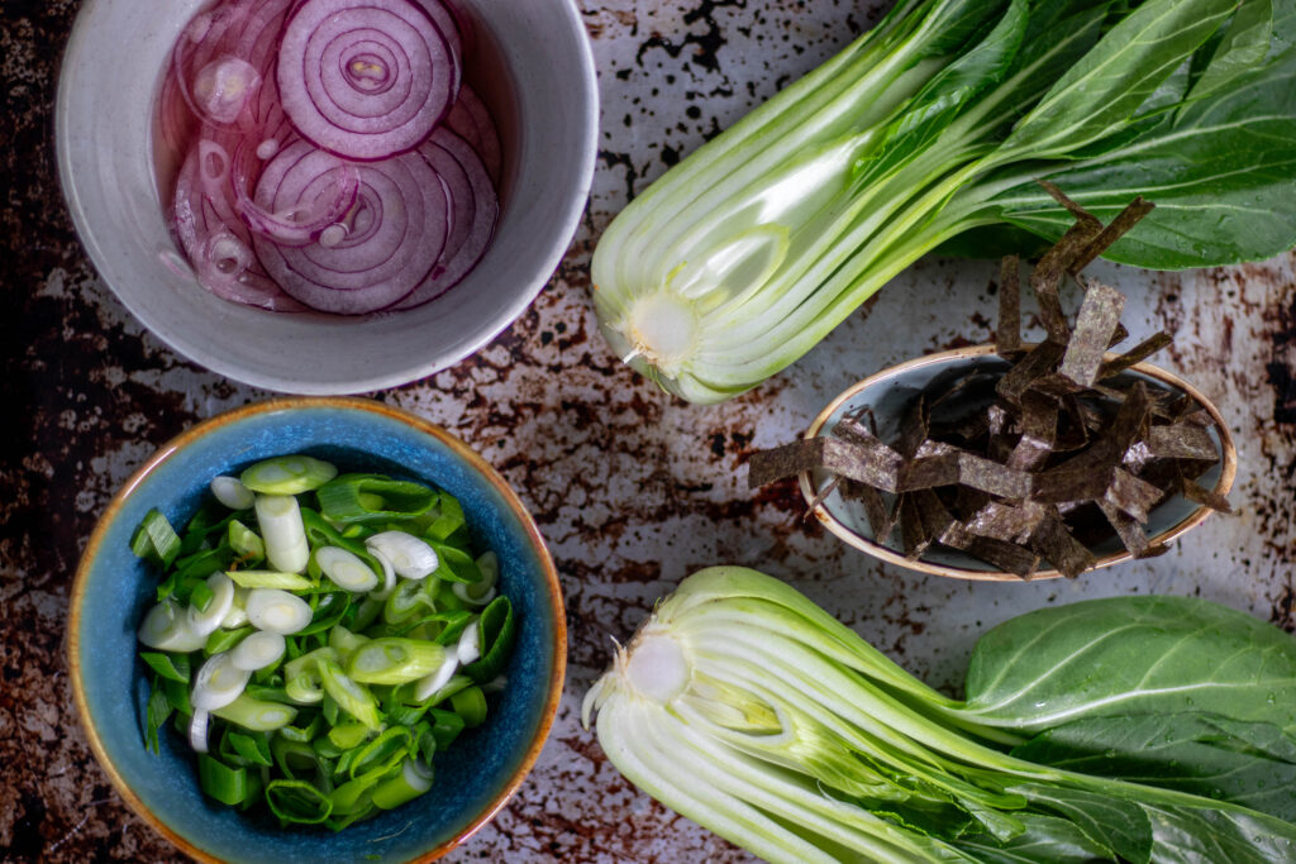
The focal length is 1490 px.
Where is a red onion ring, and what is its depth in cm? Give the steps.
Location: (370, 235)
Edges: (253, 238), (447, 230)
Apparent size = sqrt((447 - 253)^2 + (238 - 230)^2) = 194 px
Actual size: about 4.7 cm
Distance = focal length * actual size / apparent size = 1490 * 4.7 / 194 = 36.1 cm
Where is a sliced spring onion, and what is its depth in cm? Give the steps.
Location: (373, 499)
Edges: (319, 497), (436, 499)
Apparent size = sqrt((436 - 319)^2 + (499 - 497)^2) = 117 px
Actual size: about 2.9 cm
Distance = focal length * actual size / apparent size = 1490 * 2.9 / 117 = 36.9 cm
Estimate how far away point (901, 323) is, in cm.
41.1
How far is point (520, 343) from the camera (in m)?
0.40
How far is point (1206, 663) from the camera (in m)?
0.39
